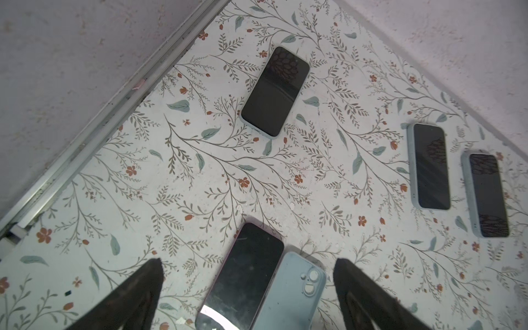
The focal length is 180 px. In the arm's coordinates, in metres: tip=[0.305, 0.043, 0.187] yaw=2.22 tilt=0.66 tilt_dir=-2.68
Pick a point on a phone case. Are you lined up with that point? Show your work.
Phone case: at (290, 303)
Spot straight below the gripper: (228, 223)
Error right in the picture ~ 0.094 m
Error up in the picture ~ -0.109 m
Picture right, in the arm's axes = (cos(yaw), sin(yaw)) = (cos(2.22), sin(2.22)) = (-0.605, 0.797)
Picture up, in the arm's axes = (-sin(yaw), cos(yaw)) = (-0.797, -0.605)
Move = error right * picture right + error up * picture up = 0.094 * (-0.605, 0.797) + (-0.109) * (-0.797, -0.605) = (0.030, 0.141) m
Goal = tip + move = (0.305, 0.043) + (0.030, 0.141) = (0.335, 0.184) m
Distance to move = sqrt(0.030**2 + 0.141**2) = 0.144 m
Lined up (within 0.02 m)? 0.144 >= 0.02, so no
